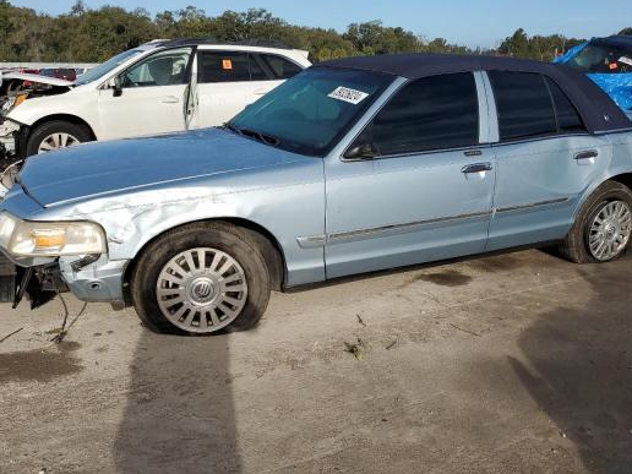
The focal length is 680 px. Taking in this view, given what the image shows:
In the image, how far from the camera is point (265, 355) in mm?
3842

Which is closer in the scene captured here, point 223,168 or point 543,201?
point 223,168

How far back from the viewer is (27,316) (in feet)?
14.1

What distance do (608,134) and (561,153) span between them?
544 millimetres

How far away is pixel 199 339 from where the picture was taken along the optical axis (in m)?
4.00

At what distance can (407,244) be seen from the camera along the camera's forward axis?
14.4 ft

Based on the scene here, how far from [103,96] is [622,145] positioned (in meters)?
5.85

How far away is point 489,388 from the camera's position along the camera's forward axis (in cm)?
352

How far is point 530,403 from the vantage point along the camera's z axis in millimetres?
3379

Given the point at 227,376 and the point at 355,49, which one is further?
the point at 355,49

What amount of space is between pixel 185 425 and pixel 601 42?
10796mm

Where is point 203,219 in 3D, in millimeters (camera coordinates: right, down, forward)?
(-632, -97, 3842)

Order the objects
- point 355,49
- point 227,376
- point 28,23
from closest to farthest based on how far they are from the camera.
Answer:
point 227,376 → point 355,49 → point 28,23

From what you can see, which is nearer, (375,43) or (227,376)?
(227,376)

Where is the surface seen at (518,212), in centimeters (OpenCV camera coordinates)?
(143, -17, 476)

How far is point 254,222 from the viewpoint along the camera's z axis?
392cm

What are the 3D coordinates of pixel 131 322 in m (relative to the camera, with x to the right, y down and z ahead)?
(-1.14, 0.53, 4.25)

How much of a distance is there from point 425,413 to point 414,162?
1.67 m

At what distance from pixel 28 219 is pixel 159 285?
768mm

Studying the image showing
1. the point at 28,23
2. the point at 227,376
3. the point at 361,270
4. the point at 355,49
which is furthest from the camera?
the point at 28,23

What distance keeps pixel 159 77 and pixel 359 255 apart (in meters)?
5.18

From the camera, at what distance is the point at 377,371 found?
12.1 ft

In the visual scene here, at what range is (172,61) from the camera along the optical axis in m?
8.47
